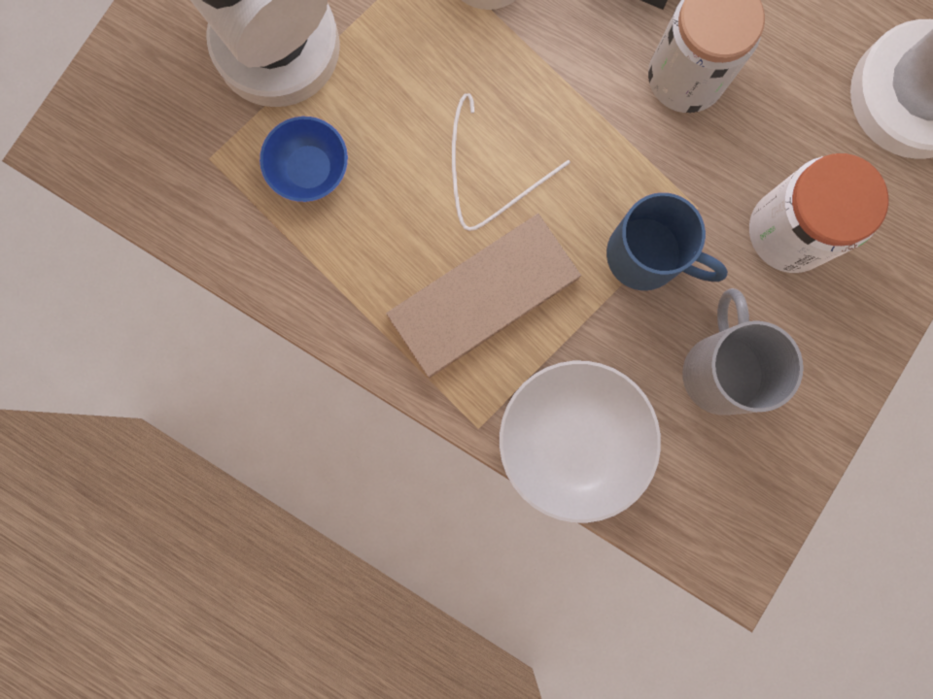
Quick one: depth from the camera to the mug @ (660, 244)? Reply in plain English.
The scene depth at the mug @ (660, 244) is 35.2 inches.

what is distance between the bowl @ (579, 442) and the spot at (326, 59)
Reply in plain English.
Taking depth into account, the bowl @ (579, 442) and the spot at (326, 59) are 17.7 inches apart.

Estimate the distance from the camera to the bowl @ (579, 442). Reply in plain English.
The range from the camera to the bowl @ (579, 442) is 34.5 inches.

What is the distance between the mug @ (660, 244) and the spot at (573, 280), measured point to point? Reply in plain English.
The mug @ (660, 244) and the spot at (573, 280) sit about 3.9 inches from each other.

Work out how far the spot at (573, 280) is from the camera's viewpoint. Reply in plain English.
As far as I can tell, the spot at (573, 280) is 34.4 inches from the camera.

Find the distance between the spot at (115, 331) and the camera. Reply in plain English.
The picture puts the spot at (115, 331) at a depth of 69.9 inches.

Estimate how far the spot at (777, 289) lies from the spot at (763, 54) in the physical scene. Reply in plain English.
The spot at (763, 54) and the spot at (777, 289) are 9.6 inches apart.

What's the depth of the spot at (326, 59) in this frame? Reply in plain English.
In camera coordinates, the spot at (326, 59) has a depth of 34.7 inches.

